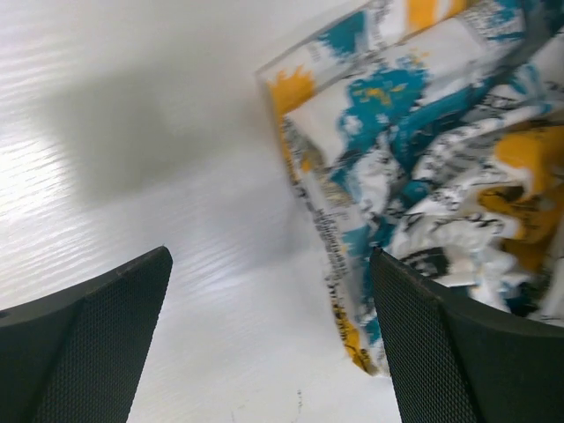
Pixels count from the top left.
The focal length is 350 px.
Input: Estimate how far pixel column 142, row 187 lies from the point at column 423, row 150 in the physical scene. Roughly is fine.
Output: 160 millimetres.
Input: I'd like the distance from the camera to pixel column 483, row 359. Roughly is fine.
Output: 64 millimetres.
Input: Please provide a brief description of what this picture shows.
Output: A crumpled piece of fabric patterned in white, teal, yellow and black lies on a smooth, pale surface, with two dark gripper fingers visible at the bottom of the view.
Input: Depth to pixel column 142, row 187, please. Roughly is fine.
Output: 176 millimetres.
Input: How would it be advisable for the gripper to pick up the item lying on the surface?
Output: It should pinch a raised fold of the fabric and lift it gently.
